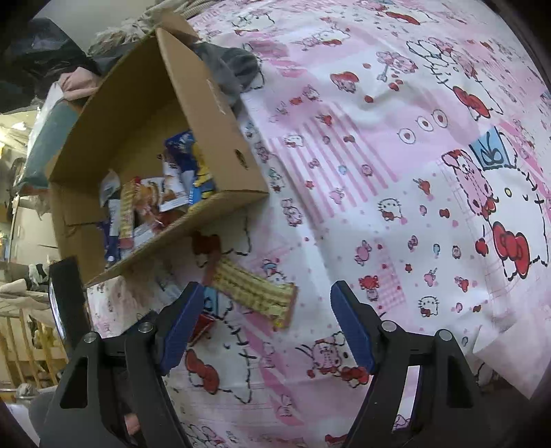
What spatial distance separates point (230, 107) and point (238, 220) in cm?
12.5

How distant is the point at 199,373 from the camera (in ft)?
0.62

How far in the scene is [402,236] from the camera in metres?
0.13

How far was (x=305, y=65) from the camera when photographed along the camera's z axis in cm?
18.8

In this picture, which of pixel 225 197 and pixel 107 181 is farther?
pixel 107 181

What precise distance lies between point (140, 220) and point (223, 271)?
5.63 inches

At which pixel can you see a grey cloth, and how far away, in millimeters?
[227, 65], 205 millimeters

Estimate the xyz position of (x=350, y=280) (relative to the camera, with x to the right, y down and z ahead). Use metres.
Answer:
(0.063, 0.039, 0.148)

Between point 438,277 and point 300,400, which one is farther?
point 300,400

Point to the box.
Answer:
(220, 103)

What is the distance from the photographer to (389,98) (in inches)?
5.66

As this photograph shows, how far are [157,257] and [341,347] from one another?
0.23 meters

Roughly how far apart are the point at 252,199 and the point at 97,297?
0.37 metres

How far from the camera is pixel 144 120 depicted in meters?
0.23

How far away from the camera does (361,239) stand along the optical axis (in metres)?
0.15

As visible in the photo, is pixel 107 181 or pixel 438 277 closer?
pixel 438 277

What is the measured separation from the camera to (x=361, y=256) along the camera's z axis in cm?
14.6

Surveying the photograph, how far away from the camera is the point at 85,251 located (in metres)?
0.23

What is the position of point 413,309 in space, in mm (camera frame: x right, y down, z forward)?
(111, 61, 124)
